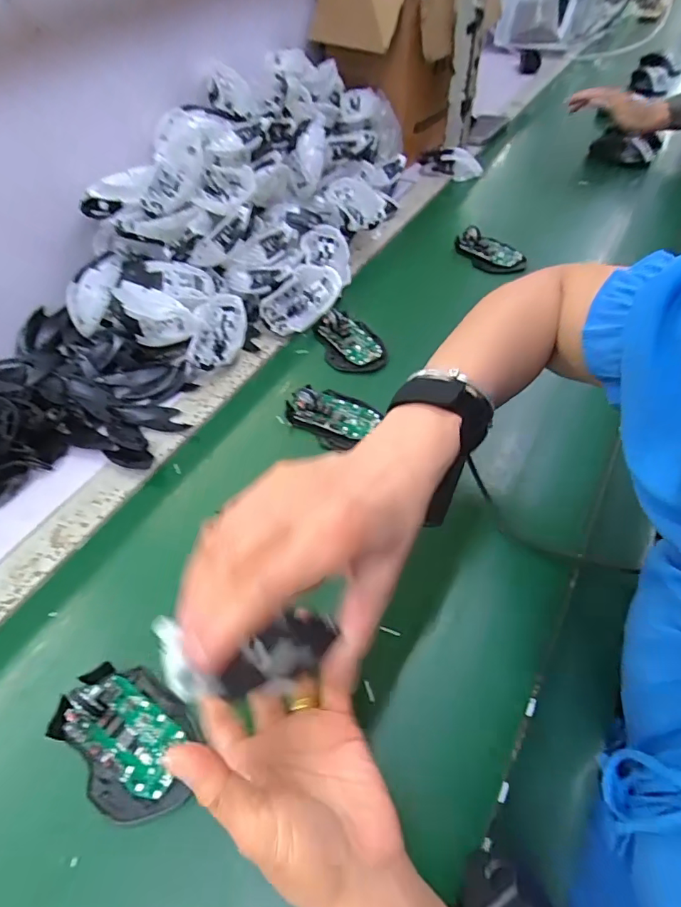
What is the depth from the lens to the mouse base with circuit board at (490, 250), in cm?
72.1
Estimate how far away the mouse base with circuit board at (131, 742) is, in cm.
34.3
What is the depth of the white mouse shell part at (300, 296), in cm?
64.3
